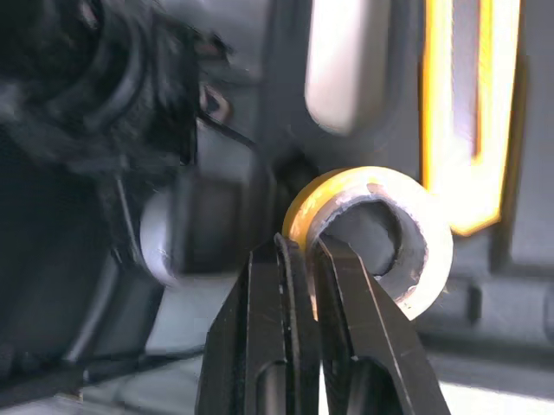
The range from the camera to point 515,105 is 4.0 inches.
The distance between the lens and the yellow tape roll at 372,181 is 3.7 inches.
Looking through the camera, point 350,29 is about 4.9 inches away.
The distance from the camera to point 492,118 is 4.1 inches.
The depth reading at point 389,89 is 4.5 inches.
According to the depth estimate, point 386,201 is 3.8 inches from the camera.
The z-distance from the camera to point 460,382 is 4.3 inches.
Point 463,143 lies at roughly 4.2 inches from the camera.
